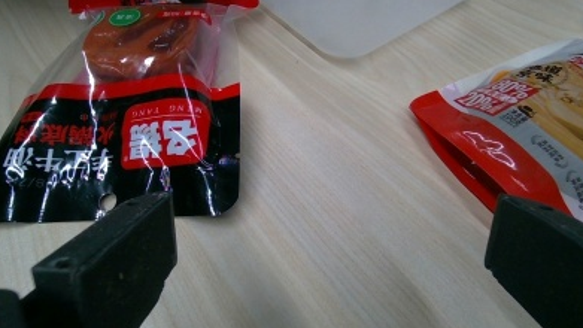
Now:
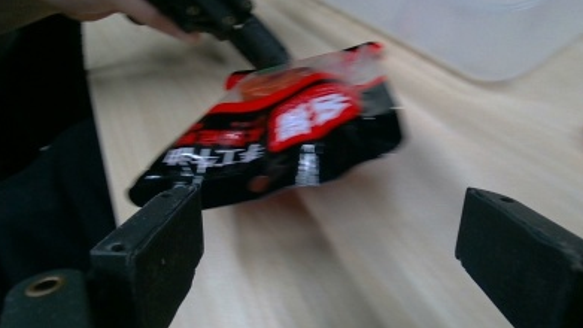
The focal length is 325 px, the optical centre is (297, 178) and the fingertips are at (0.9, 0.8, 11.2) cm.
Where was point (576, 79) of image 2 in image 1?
[408, 65]
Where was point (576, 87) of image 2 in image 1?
[407, 72]
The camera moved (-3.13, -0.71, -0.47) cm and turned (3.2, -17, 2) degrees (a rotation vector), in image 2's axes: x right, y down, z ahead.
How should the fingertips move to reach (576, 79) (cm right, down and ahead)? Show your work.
Match in image 1: (408, 65)
Lens distortion: small
Corrected for the turn = (408, 65) rotated by (-3.2, 17, -2) degrees = (523, 62)
Parallax in x = 523 - 576 = -53 px
Pixels from centre = 523 - 297 = 226 px
Depth = (focal length * move right - pixels from centre * move ahead) / parallax = (325 * (-3.13) - 226 * (-0.47)) / (-53) = (-1017.25 - (-106.22)) / (-53) = -911.03 / (-53) = 17.2 cm
Right of the camera = (x - centre x) * depth / focal length = (576 - 297) * 17.2 / 325 = 14.8 cm
Down from the camera = (y - centre y) * depth / focal length = (79 - 178) * 17.2 / 325 = -5.2 cm
Offset = (right, down, depth) - fingertips = (14.8, -5.2, 17.2) - (0.9, 0.8, 11.2) = (13.9, -6.0, 6.0) cm
Between the fingers? no
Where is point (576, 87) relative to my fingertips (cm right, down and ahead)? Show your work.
Match in image 1: (407, 72)
Lens distortion: small
Corrected for the turn = (407, 72) rotated by (-3.2, 17, -2) degrees = (523, 70)
Parallax in x = 523 - 576 = -53 px
Pixels from centre = 523 - 297 = 226 px
Depth = (focal length * move right - pixels from centre * move ahead) / parallax = (325 * (-3.13) - 226 * (-0.47)) / (-53) = (-1017.25 - (-106.22)) / (-53) = -911.03 / (-53) = 17.2 cm
Right of the camera ≈ 14.9 cm
Down from the camera ≈ -4.9 cm
Offset = (right, down, depth) - fingertips = (14.9, -4.9, 17.2) - (0.9, 0.8, 11.2) = (14.0, -5.7, 6.0) cm
Between the fingers? no
